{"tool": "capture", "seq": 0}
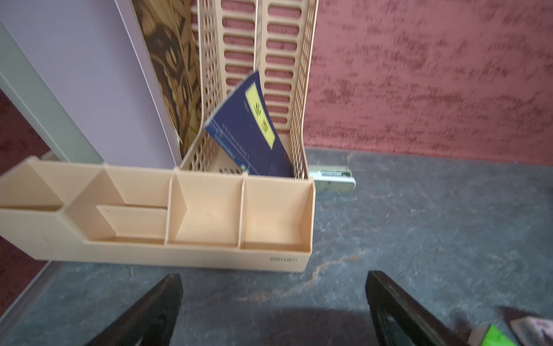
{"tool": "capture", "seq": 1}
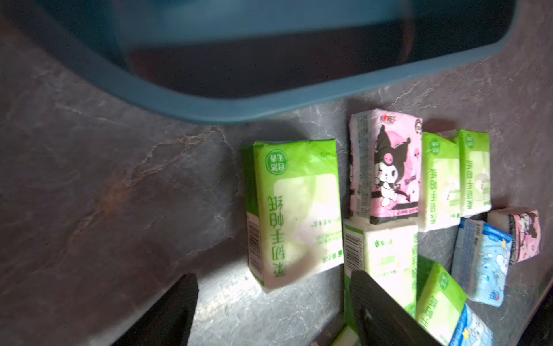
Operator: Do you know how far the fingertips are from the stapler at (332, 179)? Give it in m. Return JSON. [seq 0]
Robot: {"estimate_m": 0.271}
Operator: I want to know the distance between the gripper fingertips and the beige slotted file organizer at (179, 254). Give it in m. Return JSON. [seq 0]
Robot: {"estimate_m": 0.164}
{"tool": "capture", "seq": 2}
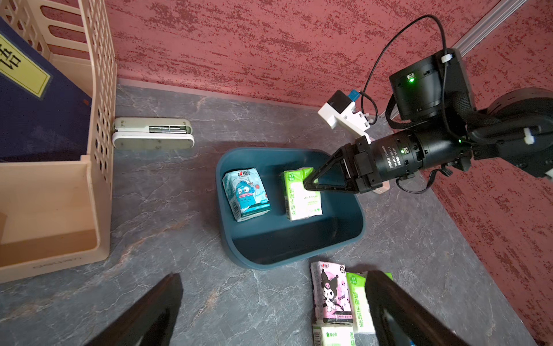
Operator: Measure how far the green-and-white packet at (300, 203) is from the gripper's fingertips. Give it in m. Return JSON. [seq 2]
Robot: {"estimate_m": 0.218}
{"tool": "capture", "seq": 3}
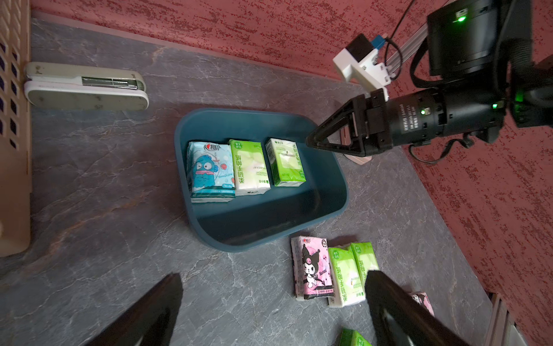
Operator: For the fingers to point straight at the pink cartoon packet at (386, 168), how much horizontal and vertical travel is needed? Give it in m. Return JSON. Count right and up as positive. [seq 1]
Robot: {"right_m": 0.075, "up_m": 0.031}
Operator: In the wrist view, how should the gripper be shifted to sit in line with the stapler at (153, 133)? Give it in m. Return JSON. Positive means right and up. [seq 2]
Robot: {"right_m": -0.179, "up_m": 0.005}
